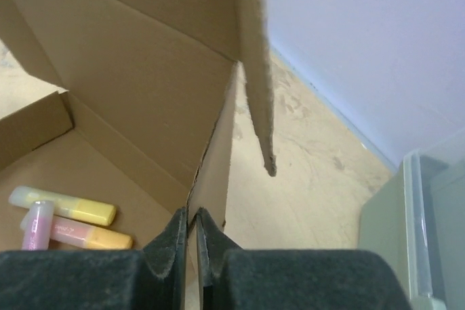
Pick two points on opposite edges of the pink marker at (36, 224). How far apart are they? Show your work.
Actual size ≈ 2.2 cm
Edge pixels: (26, 223), (50, 227)
Apparent size = √((50 − 26)² + (227 − 223)²) = 24 px
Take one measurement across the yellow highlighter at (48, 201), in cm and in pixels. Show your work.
Actual size ≈ 11.9 cm
Edge pixels: (11, 194), (113, 216)
Apparent size = √((113 − 11)² + (216 − 194)²) = 104 px
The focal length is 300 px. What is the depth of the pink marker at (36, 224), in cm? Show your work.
Depth = focal length × actual size ÷ apparent size = 300 × 2.2 ÷ 24 = 27.5 cm
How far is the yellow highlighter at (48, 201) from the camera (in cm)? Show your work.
Depth = focal length × actual size ÷ apparent size = 300 × 11.9 ÷ 104 = 34.3 cm
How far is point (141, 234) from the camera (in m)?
0.326
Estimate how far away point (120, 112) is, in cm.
25.6
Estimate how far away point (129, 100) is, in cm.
22.6
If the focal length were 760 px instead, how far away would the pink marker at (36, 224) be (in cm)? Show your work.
Depth = focal length × actual size ÷ apparent size = 760 × 2.2 ÷ 24 = 69.7 cm
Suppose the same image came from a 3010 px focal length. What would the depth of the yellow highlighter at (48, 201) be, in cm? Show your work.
Depth = focal length × actual size ÷ apparent size = 3010 × 11.9 ÷ 104 = 344.4 cm
